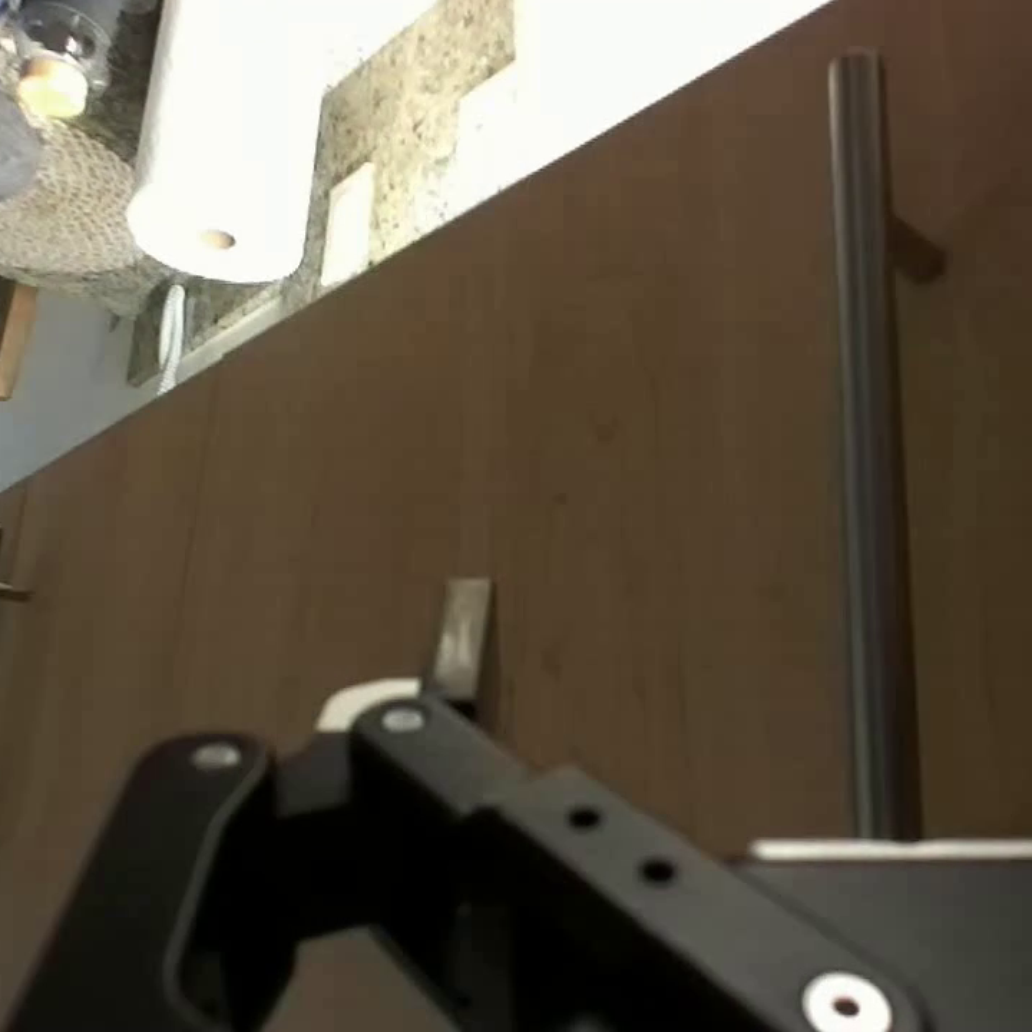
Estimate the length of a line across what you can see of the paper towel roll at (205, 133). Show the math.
True size ≈ 15.8 cm
Edge pixels: (142, 126), (316, 147)
Apparent size = √((316 − 142)² + (147 − 126)²) = 175 px
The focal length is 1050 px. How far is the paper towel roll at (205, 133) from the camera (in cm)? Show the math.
Distance = focal length × true size ÷ apparent size = 1050 × 15.8 ÷ 175 = 94.8 cm
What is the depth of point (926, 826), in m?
0.21
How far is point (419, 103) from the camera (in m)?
1.06
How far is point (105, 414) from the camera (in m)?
1.57
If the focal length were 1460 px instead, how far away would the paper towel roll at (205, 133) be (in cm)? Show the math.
Distance = focal length × true size ÷ apparent size = 1460 × 15.8 ÷ 175 = 131.8 cm
